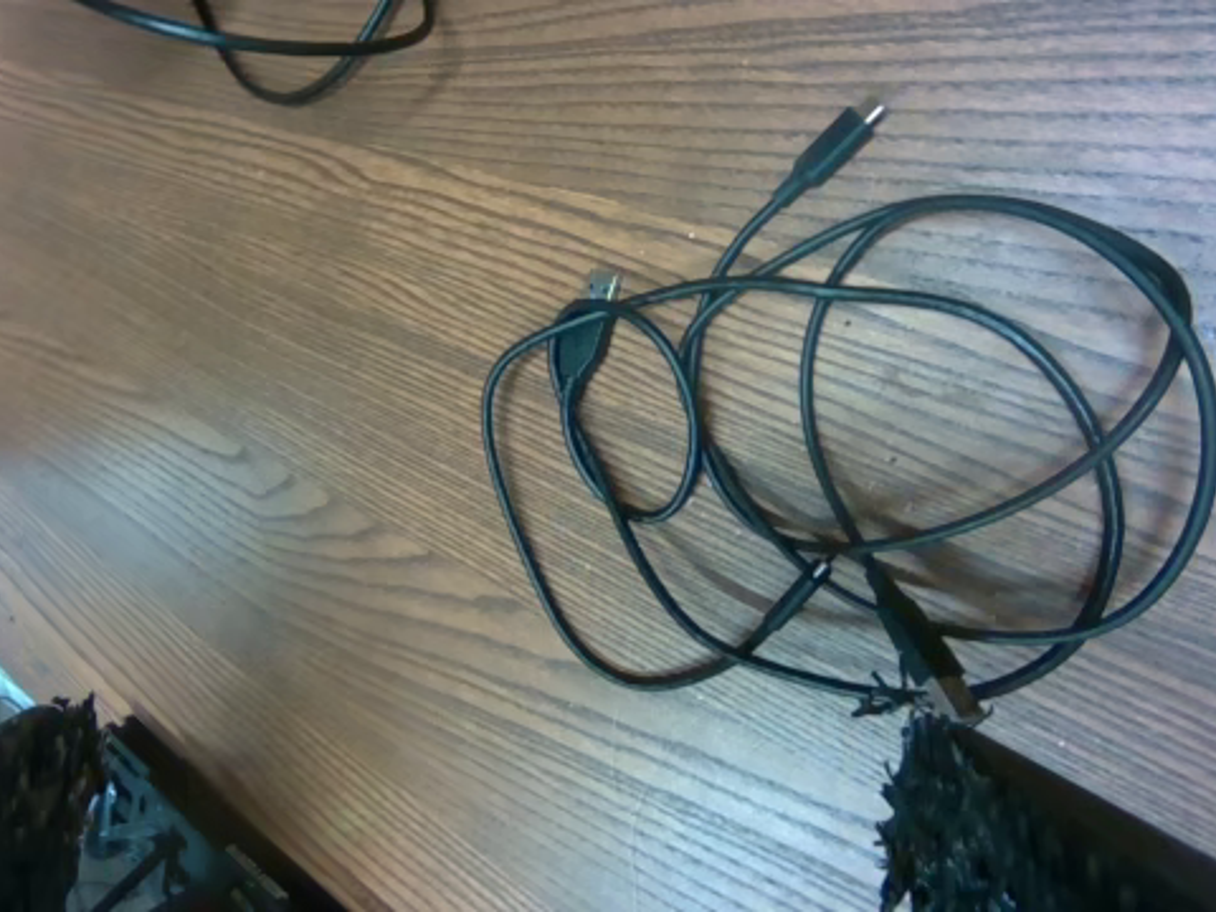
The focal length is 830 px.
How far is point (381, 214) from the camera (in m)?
0.370
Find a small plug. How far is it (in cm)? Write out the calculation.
Position in the image: (849, 135)
Endpoints: (802, 180), (877, 105)
Span in pixels = √((877 − 802)² + (180 − 105)²) = 106 px
True span ≈ 3.1 cm
Distance from the camera = focal length × true span ÷ span in pixels = 830 × 3.1 ÷ 106 = 24.3 cm
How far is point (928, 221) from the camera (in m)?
0.248
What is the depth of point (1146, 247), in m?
0.219
